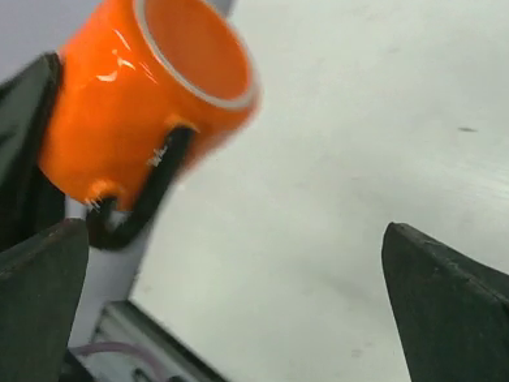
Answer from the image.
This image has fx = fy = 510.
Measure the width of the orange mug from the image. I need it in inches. ~3.1 in.
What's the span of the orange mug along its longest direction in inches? ~4.6 in.
